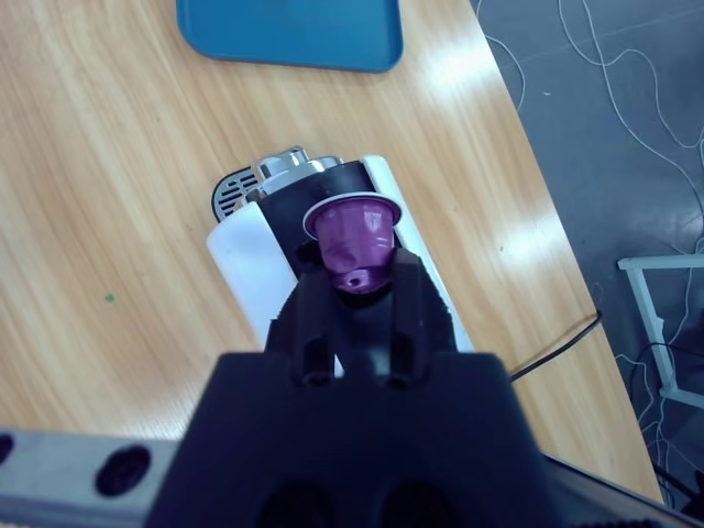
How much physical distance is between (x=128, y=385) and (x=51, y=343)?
7.3 centimetres

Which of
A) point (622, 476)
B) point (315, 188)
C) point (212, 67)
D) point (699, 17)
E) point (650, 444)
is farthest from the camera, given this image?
point (699, 17)

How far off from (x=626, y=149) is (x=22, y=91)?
2.143 m

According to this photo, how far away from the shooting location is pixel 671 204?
1.692m

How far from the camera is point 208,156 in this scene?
32.3 cm

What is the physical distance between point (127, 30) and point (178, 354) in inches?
12.37

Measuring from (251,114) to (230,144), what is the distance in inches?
1.53

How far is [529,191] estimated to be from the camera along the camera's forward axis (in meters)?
0.442

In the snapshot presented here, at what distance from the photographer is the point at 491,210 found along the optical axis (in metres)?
0.422

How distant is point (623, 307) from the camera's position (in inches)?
61.27

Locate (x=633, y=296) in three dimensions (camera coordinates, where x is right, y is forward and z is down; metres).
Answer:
(1.332, 1.579, 0.084)

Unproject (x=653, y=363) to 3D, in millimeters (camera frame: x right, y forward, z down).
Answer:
(1475, 1612, 424)

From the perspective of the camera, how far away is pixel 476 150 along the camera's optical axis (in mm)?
419

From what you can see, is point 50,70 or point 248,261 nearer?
point 248,261

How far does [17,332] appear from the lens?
27.1 cm

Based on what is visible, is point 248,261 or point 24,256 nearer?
point 248,261

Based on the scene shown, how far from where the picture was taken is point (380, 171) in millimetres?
150

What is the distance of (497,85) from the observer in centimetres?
43.1

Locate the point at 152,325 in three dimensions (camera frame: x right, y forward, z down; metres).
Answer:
(-0.194, 0.304, 0.043)

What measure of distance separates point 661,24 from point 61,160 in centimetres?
278.2

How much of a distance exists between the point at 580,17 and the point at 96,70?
2.092 m

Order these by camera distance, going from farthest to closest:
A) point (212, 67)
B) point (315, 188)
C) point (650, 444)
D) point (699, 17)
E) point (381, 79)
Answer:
point (699, 17) → point (650, 444) → point (381, 79) → point (212, 67) → point (315, 188)

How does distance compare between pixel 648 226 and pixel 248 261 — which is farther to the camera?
pixel 648 226
